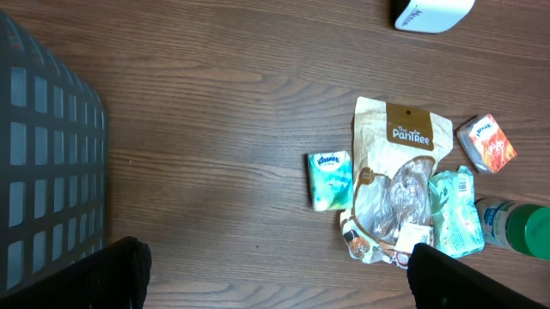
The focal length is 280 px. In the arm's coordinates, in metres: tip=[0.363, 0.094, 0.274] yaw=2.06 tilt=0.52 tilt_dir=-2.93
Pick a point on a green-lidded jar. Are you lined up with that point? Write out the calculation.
Green-lidded jar: at (514, 221)
Going straight down, the gripper lands at: (243, 189)
Offset right in the picture ≈ 0.343 m
Offset up in the picture ≈ -0.039 m
Picture right, in the arm's axes = (cos(yaw), sin(yaw)) = (cos(2.06), sin(2.06)) = (-0.470, 0.883)
Picture up, in the arm's axes = (-sin(yaw), cos(yaw)) = (-0.883, -0.470)
Move = offset right * picture right + offset up * picture up = 0.343 * (-0.470, 0.883) + (-0.039) * (-0.883, -0.470) = (-0.127, 0.321) m
New position = tip + move = (0.363, 0.094) + (-0.127, 0.321) = (0.236, 0.415) m
Length of the move = sqrt((-0.127)^2 + 0.321^2) = 0.345 m
Lined up (within 0.02 m)? 0.345 >= 0.02, so no
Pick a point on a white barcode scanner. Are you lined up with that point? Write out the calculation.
White barcode scanner: at (428, 16)
Going straight down, the gripper lands at: (243, 189)
Offset right in the picture ≈ 0.249 m
Offset up in the picture ≈ 0.239 m
Picture right, in the arm's axes = (cos(yaw), sin(yaw)) = (cos(2.06), sin(2.06)) = (-0.470, 0.883)
Picture up, in the arm's axes = (-sin(yaw), cos(yaw)) = (-0.883, -0.470)
Move = offset right * picture right + offset up * picture up = 0.249 * (-0.470, 0.883) + 0.239 * (-0.883, -0.470) = (-0.328, 0.108) m
New position = tip + move = (0.363, 0.094) + (-0.328, 0.108) = (0.035, 0.202) m
Length of the move = sqrt((-0.328)^2 + 0.108^2) = 0.345 m
Lined up (within 0.02 m)? 0.345 >= 0.02, so no
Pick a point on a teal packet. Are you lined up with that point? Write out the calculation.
Teal packet: at (459, 240)
Going straight down, the gripper lands at: (243, 189)
Offset right in the picture ≈ 0.300 m
Offset up in the picture ≈ -0.071 m
Picture right, in the arm's axes = (cos(yaw), sin(yaw)) = (cos(2.06), sin(2.06)) = (-0.470, 0.883)
Picture up, in the arm's axes = (-sin(yaw), cos(yaw)) = (-0.883, -0.470)
Move = offset right * picture right + offset up * picture up = 0.300 * (-0.470, 0.883) + (-0.071) * (-0.883, -0.470) = (-0.078, 0.298) m
New position = tip + move = (0.363, 0.094) + (-0.078, 0.298) = (0.285, 0.392) m
Length of the move = sqrt((-0.078)^2 + 0.298^2) = 0.308 m
Lined up (within 0.02 m)? 0.308 >= 0.02, so no
